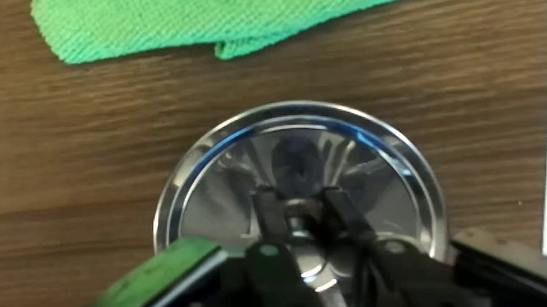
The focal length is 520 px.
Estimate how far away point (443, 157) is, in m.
0.210
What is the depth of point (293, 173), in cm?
18.5
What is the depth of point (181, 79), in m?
0.210
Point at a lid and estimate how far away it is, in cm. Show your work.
Position in the image: (300, 147)
Edge pixels: (172, 174), (436, 182)
Span in pixels = sqrt((436 - 172)^2 + (182 - 174)^2) = 264 px
Real span ≈ 9.2 cm
Depth = focal length * real span / span in pixels = 520 * 9.2 / 264 = 18.1 cm
